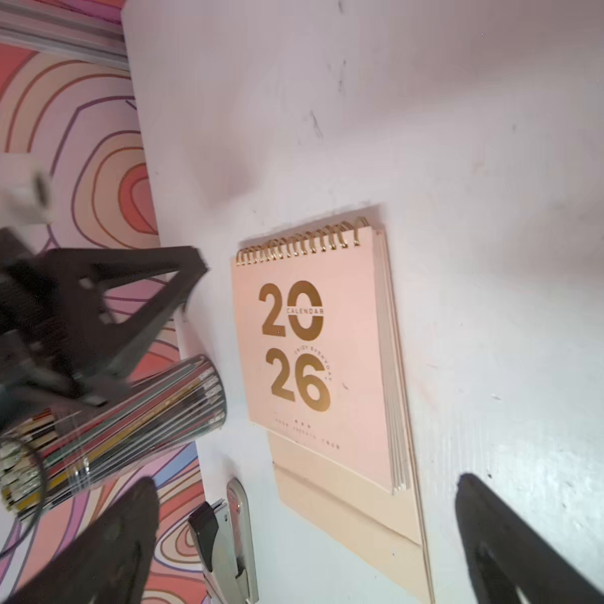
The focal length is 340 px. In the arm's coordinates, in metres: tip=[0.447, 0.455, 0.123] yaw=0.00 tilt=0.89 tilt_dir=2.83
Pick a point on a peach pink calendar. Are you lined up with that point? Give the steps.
Peach pink calendar: at (313, 366)
Where the gripper would land if it went straight down: (479, 384)
Offset right in the image: about -0.112 m
Offset up in the image: about -0.026 m (measured in the arm's xy plane; from this camera angle, the point appears above the landing spot)
Image right, in the arm's axes = (cos(yaw), sin(yaw)) = (cos(0.00), sin(0.00)) = (1.000, 0.000)
Image up, in the arm's axes = (-sin(yaw), cos(yaw)) = (0.000, 1.000)
Move = offset right * image right + offset up * image up = -0.112 * (1.000, 0.000) + (-0.026) * (0.000, 1.000) = (-0.112, -0.026) m
Goal = tip + move = (0.447, 0.455) + (-0.112, -0.026) = (0.335, 0.429) m
Distance to move = sqrt((-0.112)^2 + (-0.026)^2) = 0.115 m
Lined up (within 0.02 m)? 0.115 >= 0.02, so no
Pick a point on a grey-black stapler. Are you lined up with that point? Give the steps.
Grey-black stapler: at (230, 538)
Where the gripper would land if it went straight down: (479, 384)
Offset right in the image: about -0.245 m
Offset up in the image: about -0.266 m
Image right, in the arm's axes = (cos(yaw), sin(yaw)) = (cos(0.00), sin(0.00)) = (1.000, 0.000)
Image up, in the arm's axes = (-sin(yaw), cos(yaw)) = (0.000, 1.000)
Move = offset right * image right + offset up * image up = -0.245 * (1.000, 0.000) + (-0.266) * (0.000, 1.000) = (-0.245, -0.266) m
Goal = tip + move = (0.447, 0.455) + (-0.245, -0.266) = (0.202, 0.189) m
Distance to move = sqrt((-0.245)^2 + (-0.266)^2) = 0.362 m
Lined up (within 0.02 m)? 0.362 >= 0.02, so no
